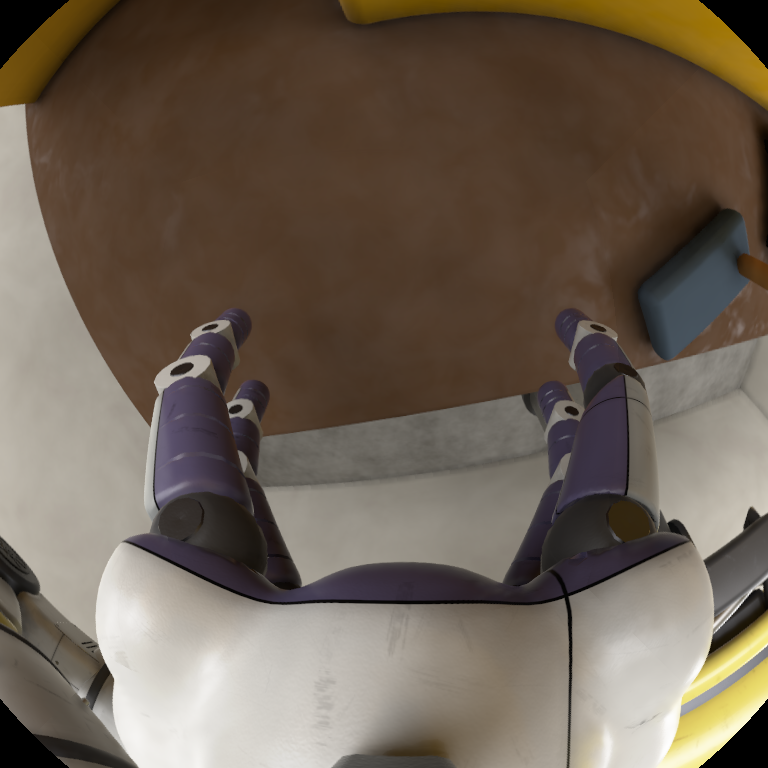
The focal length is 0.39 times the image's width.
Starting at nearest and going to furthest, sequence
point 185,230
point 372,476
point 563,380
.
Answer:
1. point 185,230
2. point 563,380
3. point 372,476

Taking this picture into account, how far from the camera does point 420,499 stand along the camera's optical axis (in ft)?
4.847

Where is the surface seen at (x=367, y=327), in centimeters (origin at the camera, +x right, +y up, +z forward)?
(-1.4, 4.6, 24.2)

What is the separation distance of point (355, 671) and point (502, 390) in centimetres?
27.6

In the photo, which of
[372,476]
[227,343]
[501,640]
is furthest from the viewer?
[372,476]

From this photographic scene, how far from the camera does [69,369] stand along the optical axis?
84.0 cm

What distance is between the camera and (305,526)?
58.99 inches

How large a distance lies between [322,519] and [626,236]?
1.693 m

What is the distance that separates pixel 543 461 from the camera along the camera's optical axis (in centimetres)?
142.7

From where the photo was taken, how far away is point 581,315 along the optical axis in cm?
15.8

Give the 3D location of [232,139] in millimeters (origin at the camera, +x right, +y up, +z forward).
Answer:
(-113, 182, 150)

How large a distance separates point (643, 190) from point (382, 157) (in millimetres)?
218

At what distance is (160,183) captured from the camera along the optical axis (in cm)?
16.3

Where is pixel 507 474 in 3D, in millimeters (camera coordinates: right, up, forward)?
(653, -478, 1441)

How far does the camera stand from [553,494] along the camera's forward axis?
0.121 metres

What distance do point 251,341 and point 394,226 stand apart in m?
0.160

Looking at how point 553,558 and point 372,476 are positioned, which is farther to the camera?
point 372,476

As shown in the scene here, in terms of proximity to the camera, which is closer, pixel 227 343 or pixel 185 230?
pixel 227 343

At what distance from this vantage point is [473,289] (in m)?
0.217

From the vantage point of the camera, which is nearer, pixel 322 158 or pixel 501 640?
pixel 501 640

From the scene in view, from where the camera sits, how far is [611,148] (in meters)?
0.131

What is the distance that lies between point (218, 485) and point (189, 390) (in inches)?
1.86

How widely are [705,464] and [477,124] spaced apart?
202.4 centimetres
